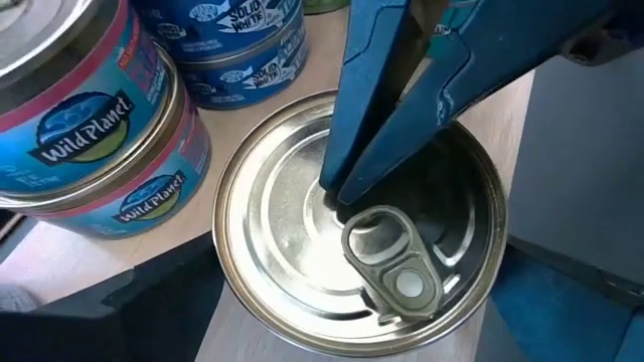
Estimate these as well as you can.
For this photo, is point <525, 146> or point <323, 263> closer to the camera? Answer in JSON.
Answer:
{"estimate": "point <323, 263>"}
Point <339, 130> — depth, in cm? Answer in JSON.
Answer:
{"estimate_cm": 8.7}
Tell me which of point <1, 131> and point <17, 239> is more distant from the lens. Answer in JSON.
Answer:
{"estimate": "point <17, 239>"}
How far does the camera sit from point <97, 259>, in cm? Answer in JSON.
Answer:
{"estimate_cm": 14.3}
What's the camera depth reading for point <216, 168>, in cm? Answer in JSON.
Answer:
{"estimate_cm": 16.0}
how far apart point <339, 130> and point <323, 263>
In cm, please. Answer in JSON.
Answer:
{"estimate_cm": 3.7}
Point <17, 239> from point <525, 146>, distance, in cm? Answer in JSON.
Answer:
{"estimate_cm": 23.9}
